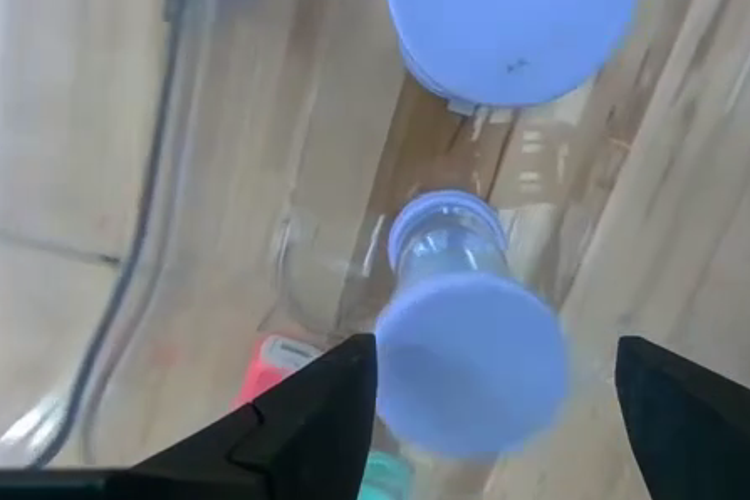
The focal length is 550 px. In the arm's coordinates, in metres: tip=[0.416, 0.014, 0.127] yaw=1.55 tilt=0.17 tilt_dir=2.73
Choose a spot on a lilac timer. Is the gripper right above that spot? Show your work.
Lilac timer: pixel (468, 363)
Where the gripper would land: (491, 358)
Gap right in the image ≈ -0.005 m
Gap up in the image ≈ -0.001 m
Image right, in the arm's axes = (cos(yaw), sin(yaw)) = (cos(1.55), sin(1.55)) = (0.021, 1.000)
Image up, in the arm's axes = (-sin(yaw), cos(yaw)) = (-1.000, 0.021)
Move = gap right × image right + gap up × image up = -0.005 × (0.021, 1.000) + (-0.001) × (-1.000, 0.021) = (0.001, -0.005) m
New position = tip + move = (0.416, 0.014) + (0.001, -0.005) = (0.417, 0.009) m
Length of the move = √(0.001² + (-0.005)²) = 0.005 m
Lined up (within 0.02 m)? 0.005 < 0.02, so yes
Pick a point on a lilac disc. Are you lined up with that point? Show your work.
Lilac disc: pixel (510, 27)
Where the gripper would land: (491, 358)
Gap right in the image ≈ 0.002 m
Gap up in the image ≈ 0.064 m
Image right, in the arm's axes = (cos(yaw), sin(yaw)) = (cos(1.55), sin(1.55)) = (0.021, 1.000)
Image up, in the arm's axes = (-sin(yaw), cos(yaw)) = (-1.000, 0.021)
Move = gap right × image right + gap up × image up = 0.002 × (0.021, 1.000) + 0.064 × (-1.000, 0.021) = (-0.064, 0.003) m
New position = tip + move = (0.416, 0.014) + (-0.064, 0.003) = (0.352, 0.017) m
Length of the move = √((-0.064)² + 0.003²) = 0.064 m
Lined up (within 0.02 m)? 0.064 ≥ 0.02, so no
